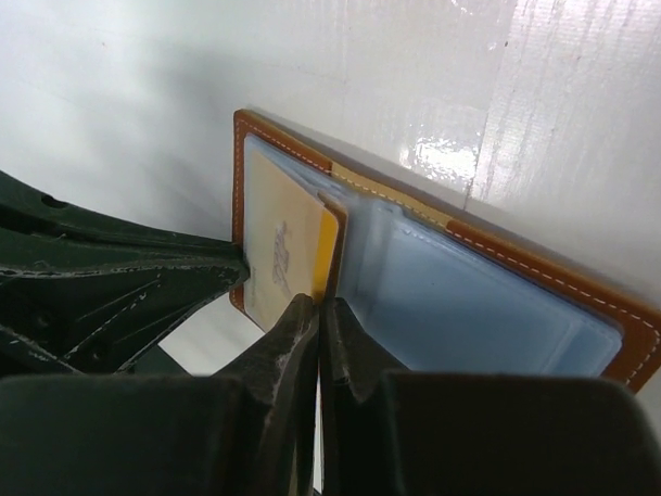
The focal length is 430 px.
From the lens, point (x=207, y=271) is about 17.0 centimetres away.
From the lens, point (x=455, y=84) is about 10.6 centimetres away.
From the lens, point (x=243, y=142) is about 15.8 centimetres away.
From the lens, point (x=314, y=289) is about 14.5 centimetres away.
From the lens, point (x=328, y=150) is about 13.7 centimetres away.
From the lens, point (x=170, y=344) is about 28.5 centimetres away.
